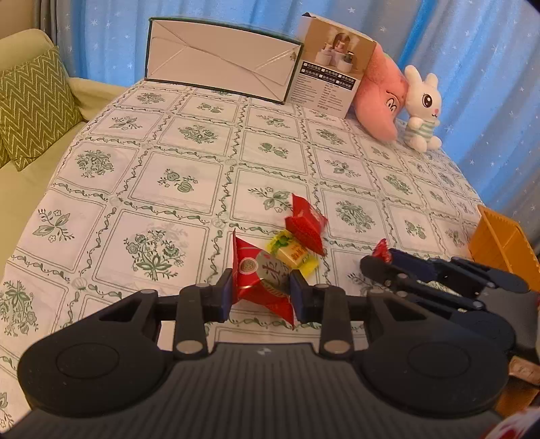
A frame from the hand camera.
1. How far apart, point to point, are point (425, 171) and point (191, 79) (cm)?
49.1 cm.
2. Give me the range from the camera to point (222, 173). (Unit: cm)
27.3 cm.
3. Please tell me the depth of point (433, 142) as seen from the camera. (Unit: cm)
48.6 cm.
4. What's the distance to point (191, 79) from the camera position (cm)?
40.0 cm.
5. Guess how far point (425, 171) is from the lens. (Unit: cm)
43.8 cm.
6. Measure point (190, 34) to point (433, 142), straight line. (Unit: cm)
56.7 cm.
